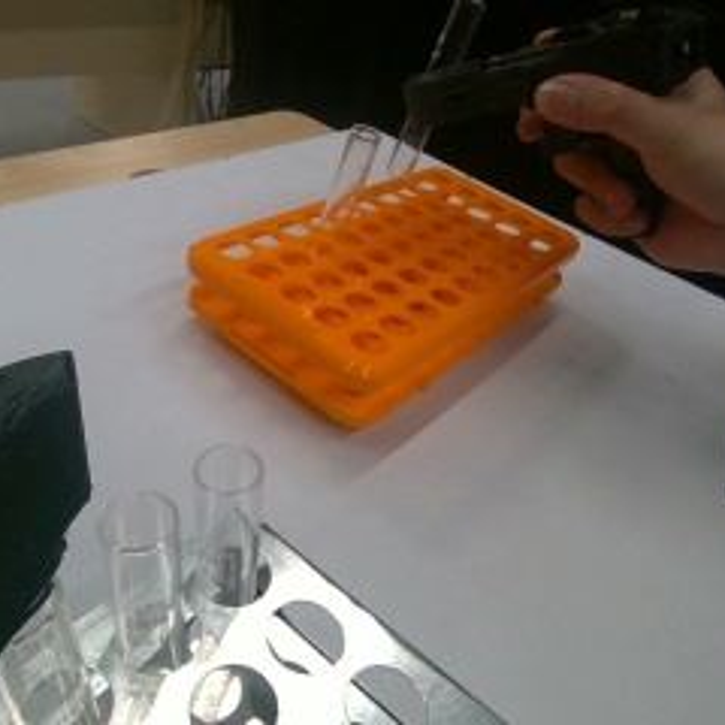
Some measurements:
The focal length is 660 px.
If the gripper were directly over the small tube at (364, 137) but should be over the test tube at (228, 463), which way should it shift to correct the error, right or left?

Left

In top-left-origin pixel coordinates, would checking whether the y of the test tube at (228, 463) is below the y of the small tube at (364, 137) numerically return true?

No

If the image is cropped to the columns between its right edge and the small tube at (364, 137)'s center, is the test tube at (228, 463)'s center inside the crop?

No

